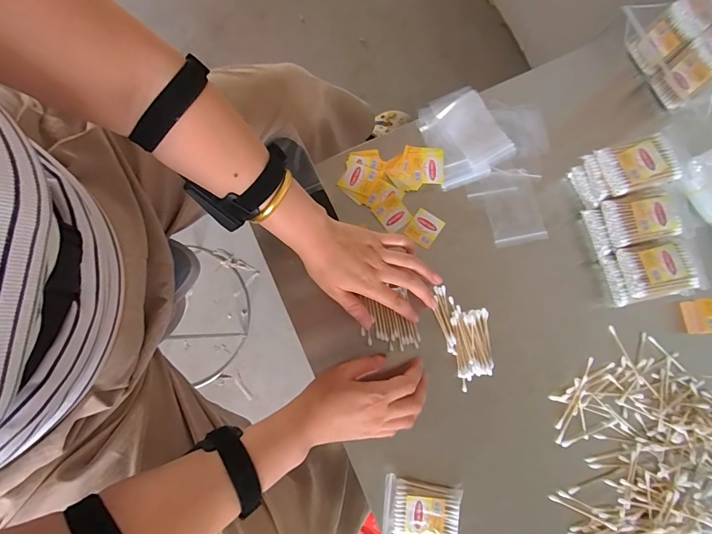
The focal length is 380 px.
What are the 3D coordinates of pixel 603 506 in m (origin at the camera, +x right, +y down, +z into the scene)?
(0.278, 0.269, 0.422)

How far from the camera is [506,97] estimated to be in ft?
1.68

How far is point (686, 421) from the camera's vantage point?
427 millimetres

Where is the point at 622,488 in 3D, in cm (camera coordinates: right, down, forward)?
(30.1, 24.9, 42.4)

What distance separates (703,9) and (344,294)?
521mm

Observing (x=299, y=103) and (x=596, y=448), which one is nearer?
(x=596, y=448)

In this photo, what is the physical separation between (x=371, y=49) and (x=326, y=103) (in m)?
0.57

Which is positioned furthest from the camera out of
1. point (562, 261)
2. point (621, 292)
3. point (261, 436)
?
point (562, 261)

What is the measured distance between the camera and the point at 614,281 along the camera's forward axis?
44.2cm

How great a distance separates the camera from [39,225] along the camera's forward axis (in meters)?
0.20

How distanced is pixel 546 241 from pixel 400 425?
0.949 ft

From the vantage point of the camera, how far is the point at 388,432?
41.3 cm

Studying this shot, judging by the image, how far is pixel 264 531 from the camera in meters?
0.39

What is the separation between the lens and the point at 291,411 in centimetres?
36.9

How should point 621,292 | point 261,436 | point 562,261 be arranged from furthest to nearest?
1. point 562,261
2. point 621,292
3. point 261,436

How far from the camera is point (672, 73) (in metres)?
0.48

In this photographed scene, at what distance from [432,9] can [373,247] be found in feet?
3.13

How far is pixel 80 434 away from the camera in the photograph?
0.36 metres

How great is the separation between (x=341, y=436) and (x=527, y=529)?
24.5 centimetres

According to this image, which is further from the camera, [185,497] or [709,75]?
[709,75]

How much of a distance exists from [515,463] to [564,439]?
0.06 m

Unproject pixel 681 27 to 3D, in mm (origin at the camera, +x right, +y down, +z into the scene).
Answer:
(392, -288, 452)

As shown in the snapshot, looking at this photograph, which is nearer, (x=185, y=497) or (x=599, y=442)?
(x=185, y=497)
